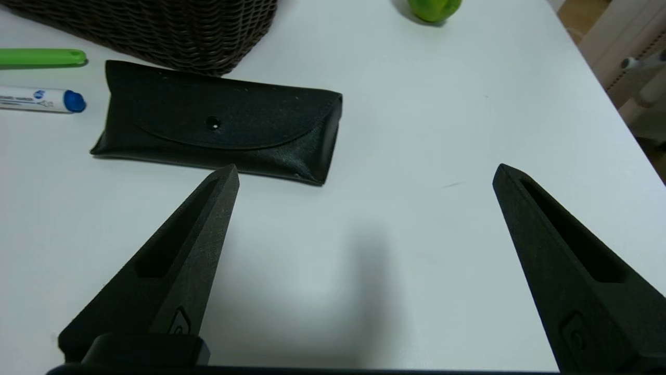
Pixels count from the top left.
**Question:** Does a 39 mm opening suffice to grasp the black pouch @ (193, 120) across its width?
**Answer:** No.

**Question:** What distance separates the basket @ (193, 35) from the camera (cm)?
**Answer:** The basket @ (193, 35) sits about 25.7 cm away.

